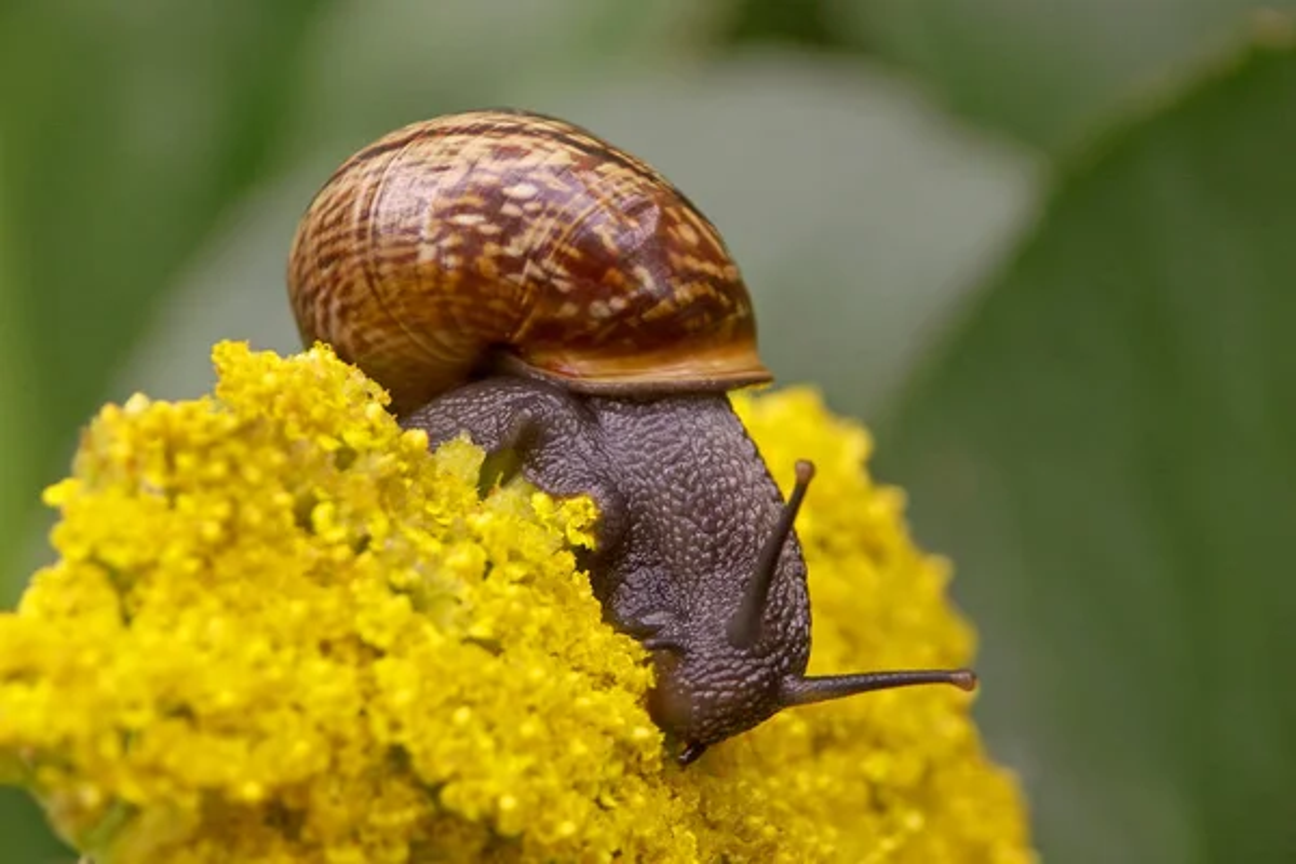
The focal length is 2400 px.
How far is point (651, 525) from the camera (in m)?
0.106
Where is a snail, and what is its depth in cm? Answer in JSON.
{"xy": [586, 383], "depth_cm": 10.7}
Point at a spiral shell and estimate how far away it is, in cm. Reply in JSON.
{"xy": [517, 266], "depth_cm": 10.4}
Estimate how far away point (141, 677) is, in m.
0.085
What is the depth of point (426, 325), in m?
0.106
